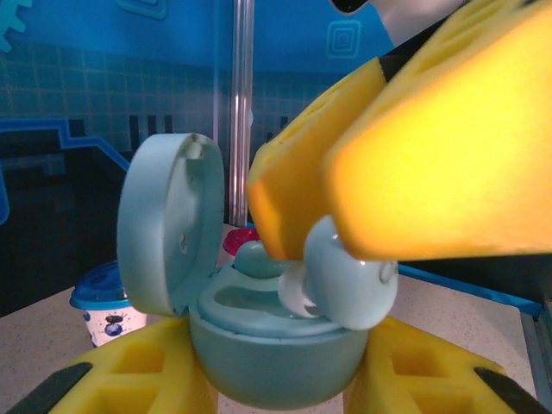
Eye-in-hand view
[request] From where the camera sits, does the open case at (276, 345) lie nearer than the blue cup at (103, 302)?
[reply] yes
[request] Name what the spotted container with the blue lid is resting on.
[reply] The spotted container is resting on the pale speckled surface.
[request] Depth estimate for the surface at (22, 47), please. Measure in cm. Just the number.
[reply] 47.4
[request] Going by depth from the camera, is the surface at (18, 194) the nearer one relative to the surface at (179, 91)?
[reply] yes
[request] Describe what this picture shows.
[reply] Yellow gripper fingers are around an open light blue earbud case and an earbud above it, with a blue-lidded spotted container and a blue patterned backdrop behind.
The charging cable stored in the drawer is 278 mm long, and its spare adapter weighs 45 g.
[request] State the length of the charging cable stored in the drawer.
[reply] The charging cable is 278 mm long.
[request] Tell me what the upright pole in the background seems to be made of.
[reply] Shiny metal
